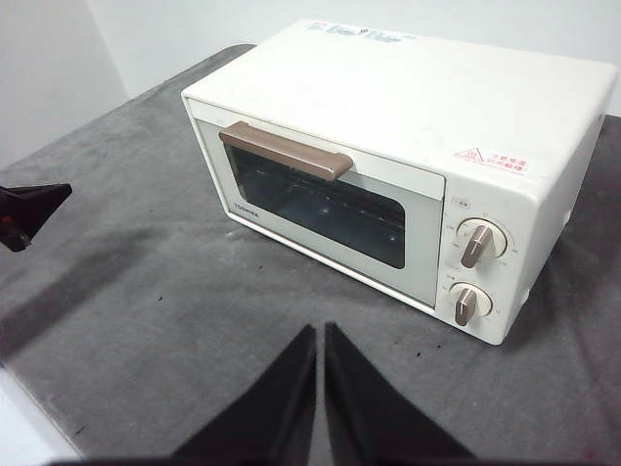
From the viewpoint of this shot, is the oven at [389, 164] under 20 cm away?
no
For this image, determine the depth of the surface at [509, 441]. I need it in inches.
I'd say 14.4 in.
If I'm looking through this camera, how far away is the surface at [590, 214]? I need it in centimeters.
Approximately 53.2 cm.
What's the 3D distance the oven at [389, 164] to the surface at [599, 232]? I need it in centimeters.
Just about 32.7 cm.
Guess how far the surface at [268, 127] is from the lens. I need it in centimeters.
It's about 40.5 cm away.
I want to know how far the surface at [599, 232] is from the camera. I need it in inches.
It's about 20.1 in away.
